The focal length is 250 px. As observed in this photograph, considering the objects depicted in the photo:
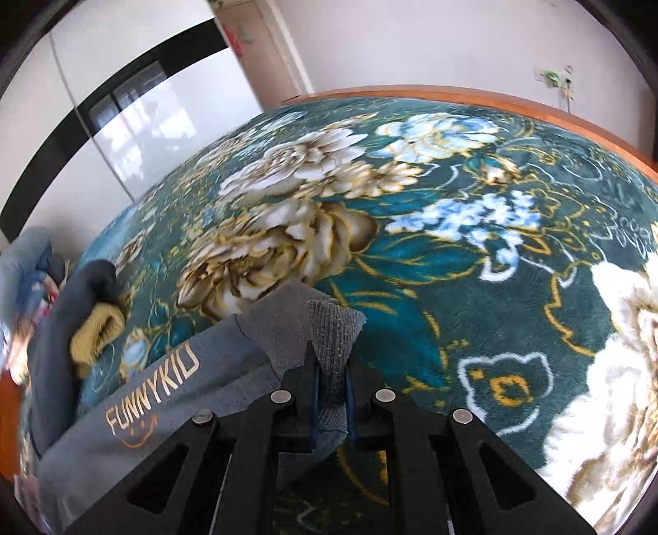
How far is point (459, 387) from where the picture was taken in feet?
0.345

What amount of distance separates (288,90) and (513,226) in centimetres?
338.8

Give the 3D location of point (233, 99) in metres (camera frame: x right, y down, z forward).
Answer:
(-0.606, -1.171, 1.224)

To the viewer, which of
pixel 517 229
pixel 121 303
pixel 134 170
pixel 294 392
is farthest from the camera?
pixel 134 170

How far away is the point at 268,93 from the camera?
2.385 meters

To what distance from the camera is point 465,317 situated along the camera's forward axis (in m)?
0.127

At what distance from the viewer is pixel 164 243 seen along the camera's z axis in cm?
37.5

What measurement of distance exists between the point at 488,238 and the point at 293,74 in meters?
3.412

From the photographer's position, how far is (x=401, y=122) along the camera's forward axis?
0.349 m

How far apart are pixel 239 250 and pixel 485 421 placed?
0.833 ft

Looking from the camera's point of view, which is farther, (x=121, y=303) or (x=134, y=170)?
(x=134, y=170)

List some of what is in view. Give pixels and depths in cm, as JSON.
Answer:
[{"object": "ribbed leg cuff", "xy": [335, 324], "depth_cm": 11.4}]

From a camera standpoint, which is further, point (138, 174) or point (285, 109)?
point (138, 174)

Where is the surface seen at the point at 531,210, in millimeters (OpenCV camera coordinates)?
(167, -59, 150)

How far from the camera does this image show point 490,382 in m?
0.099

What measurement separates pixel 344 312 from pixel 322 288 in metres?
0.063

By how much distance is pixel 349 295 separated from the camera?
16.7 cm

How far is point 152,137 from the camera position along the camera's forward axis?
42.22 inches
